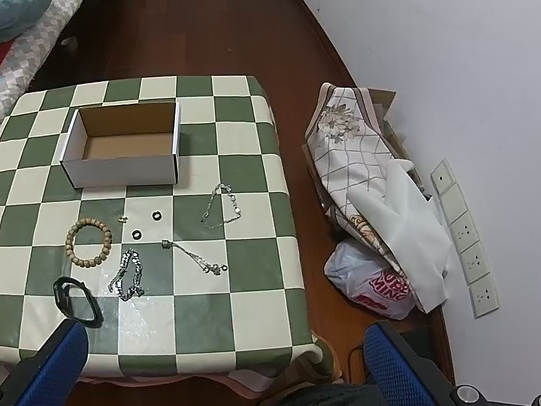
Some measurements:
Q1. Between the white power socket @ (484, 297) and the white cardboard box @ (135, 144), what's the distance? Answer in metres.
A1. approx 0.875 m

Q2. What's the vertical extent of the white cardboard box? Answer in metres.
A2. It stands 0.069 m high.

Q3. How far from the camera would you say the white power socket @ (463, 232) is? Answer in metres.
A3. 0.722 m, roughly.

